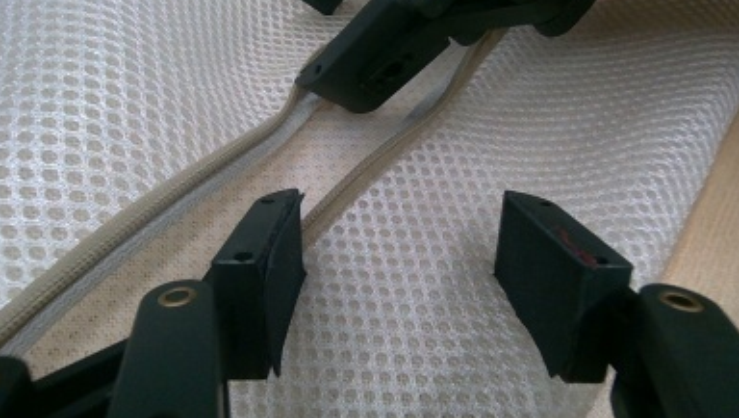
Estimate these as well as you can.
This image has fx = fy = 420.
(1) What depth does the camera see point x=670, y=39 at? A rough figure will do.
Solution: 6 inches from the camera.
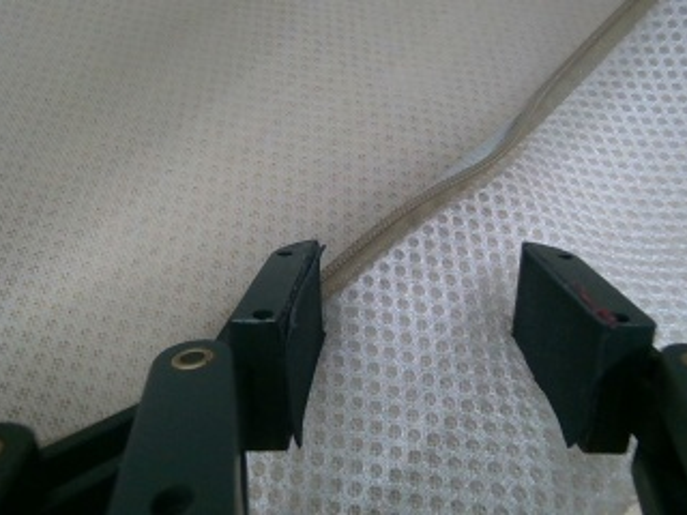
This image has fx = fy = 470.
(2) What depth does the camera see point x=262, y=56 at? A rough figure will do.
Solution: 6 inches from the camera.
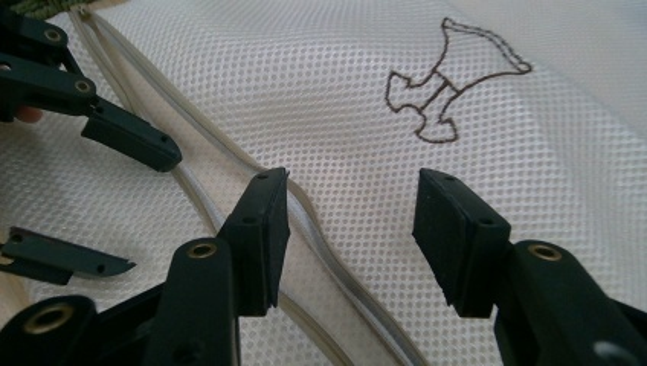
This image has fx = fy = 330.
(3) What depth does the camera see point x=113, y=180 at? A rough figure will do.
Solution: 6 inches from the camera.
